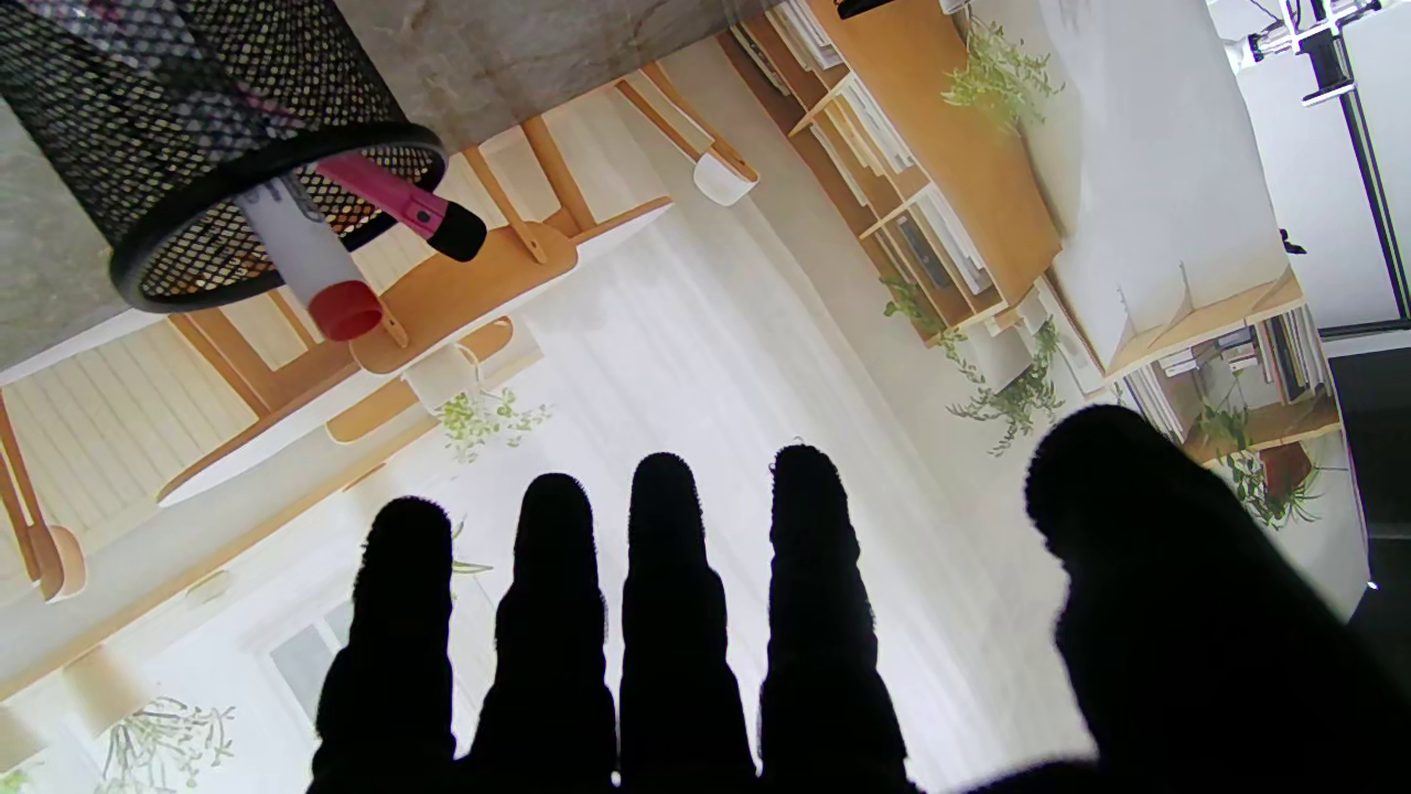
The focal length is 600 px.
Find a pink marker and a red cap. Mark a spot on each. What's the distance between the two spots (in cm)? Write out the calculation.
Pink marker: at (433, 216), depth ≈ 19.0 cm
Red cap: at (345, 307), depth ≈ 12.9 cm
Offset across the image ≈ 3.9 cm
Depth offset = 19.0 - 12.9 = 6.1 cm
Distance = √(offset across the image² + depth offset²) = √(3.9² + 6.1²) = 7.2 cm
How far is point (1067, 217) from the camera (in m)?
0.66
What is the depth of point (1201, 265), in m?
0.74
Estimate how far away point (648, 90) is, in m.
0.51
